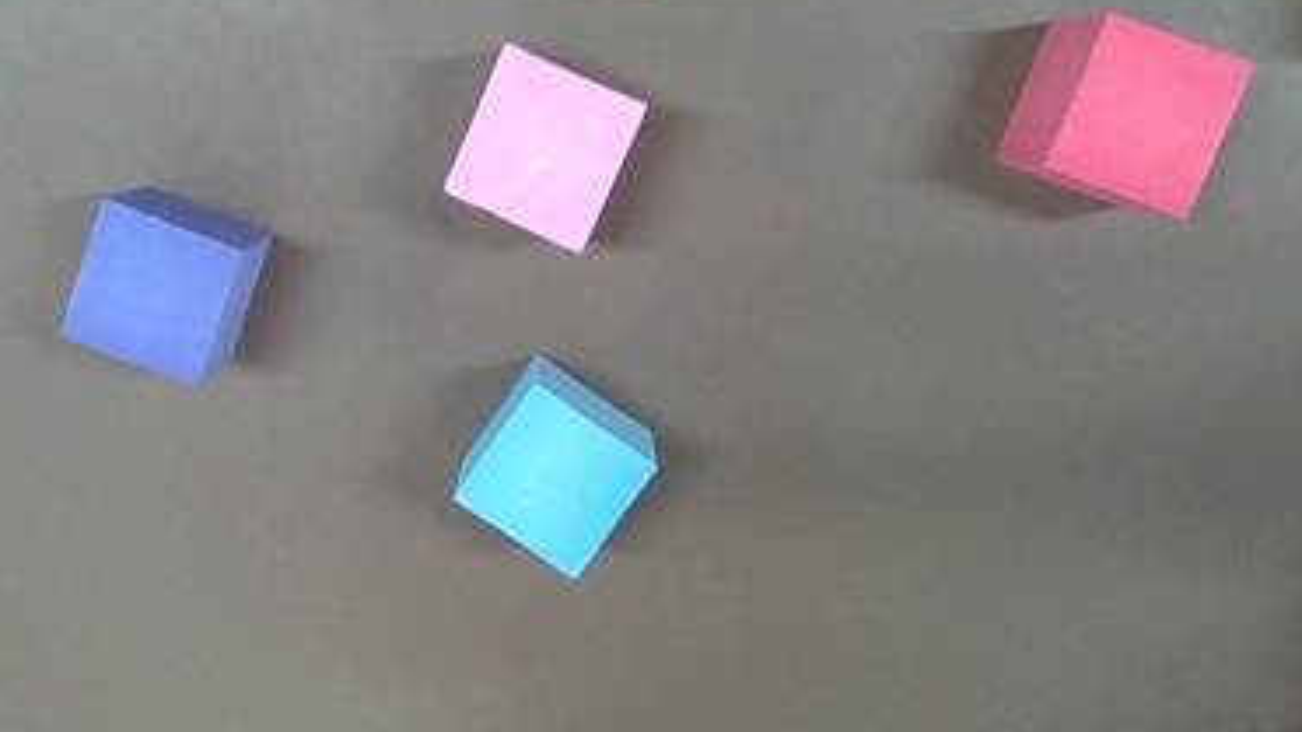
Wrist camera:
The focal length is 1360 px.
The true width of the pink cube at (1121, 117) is 7.4 centimetres.
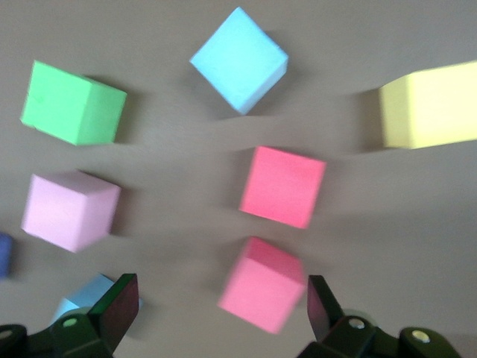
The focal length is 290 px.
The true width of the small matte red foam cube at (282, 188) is 6.1 centimetres.
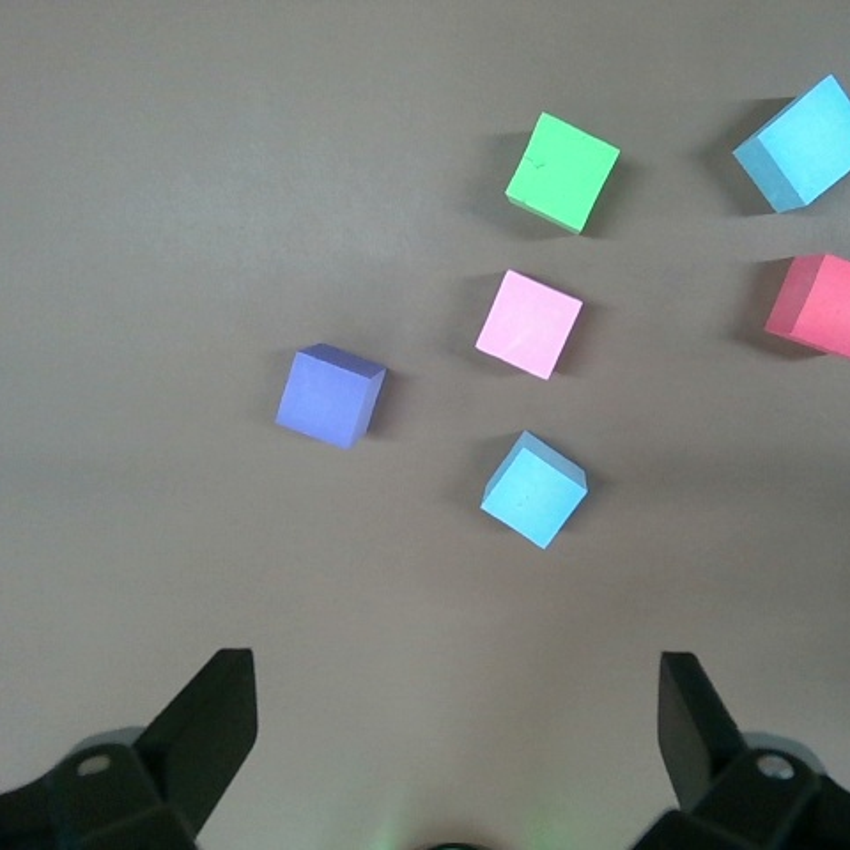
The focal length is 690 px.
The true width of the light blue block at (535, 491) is 6.4 centimetres.
